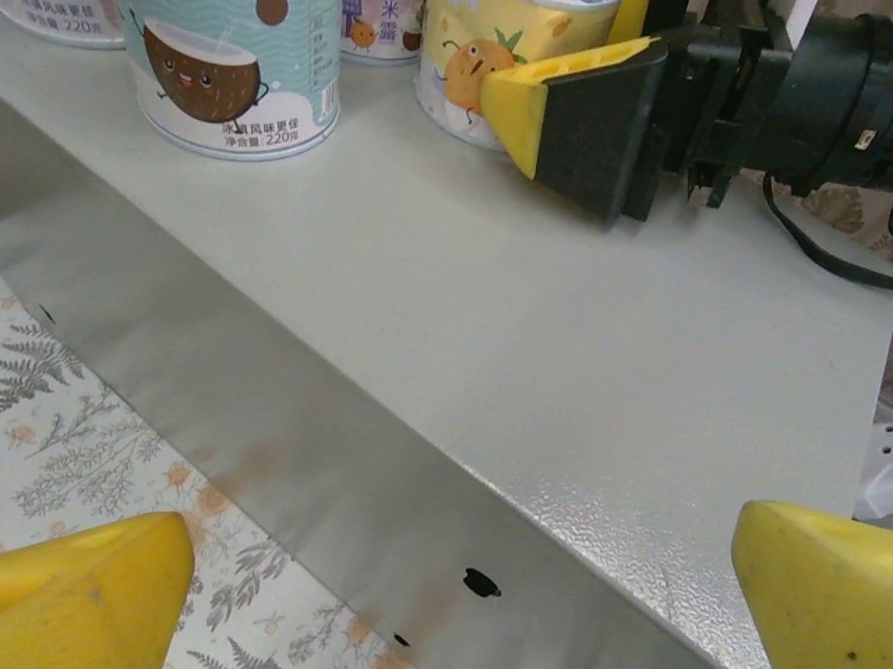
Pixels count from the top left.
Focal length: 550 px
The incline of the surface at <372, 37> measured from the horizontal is 88 deg.
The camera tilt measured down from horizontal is 54 deg.
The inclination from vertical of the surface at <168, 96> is 0 deg.
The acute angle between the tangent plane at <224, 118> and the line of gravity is 0 deg.
